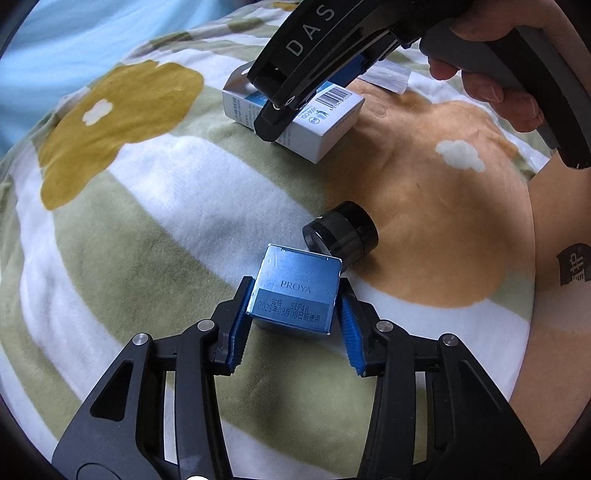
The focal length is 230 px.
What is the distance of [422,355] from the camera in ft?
0.203

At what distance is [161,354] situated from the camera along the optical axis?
61 millimetres

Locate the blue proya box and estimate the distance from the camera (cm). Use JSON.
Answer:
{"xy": [296, 295], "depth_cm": 9.4}

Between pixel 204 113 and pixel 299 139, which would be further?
pixel 204 113

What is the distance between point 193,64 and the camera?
0.716 ft

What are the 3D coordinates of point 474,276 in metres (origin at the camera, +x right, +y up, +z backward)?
(0.116, -0.032, -0.111)

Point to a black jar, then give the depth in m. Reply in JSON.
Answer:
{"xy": [342, 233], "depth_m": 0.117}

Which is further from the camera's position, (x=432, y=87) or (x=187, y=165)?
(x=432, y=87)

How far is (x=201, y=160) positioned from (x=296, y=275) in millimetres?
102

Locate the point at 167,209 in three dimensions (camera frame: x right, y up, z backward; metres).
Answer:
(-0.077, 0.010, -0.122)

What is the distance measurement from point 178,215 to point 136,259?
3.7 centimetres

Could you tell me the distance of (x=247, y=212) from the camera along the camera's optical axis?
0.441ft

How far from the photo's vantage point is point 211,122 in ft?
0.544

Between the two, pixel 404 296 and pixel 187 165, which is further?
pixel 187 165

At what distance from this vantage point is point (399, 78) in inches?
8.00

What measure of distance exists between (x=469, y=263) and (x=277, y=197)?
0.135 m

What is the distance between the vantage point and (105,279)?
3.70 inches

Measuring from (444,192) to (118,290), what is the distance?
22.4cm

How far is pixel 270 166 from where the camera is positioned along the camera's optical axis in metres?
0.147
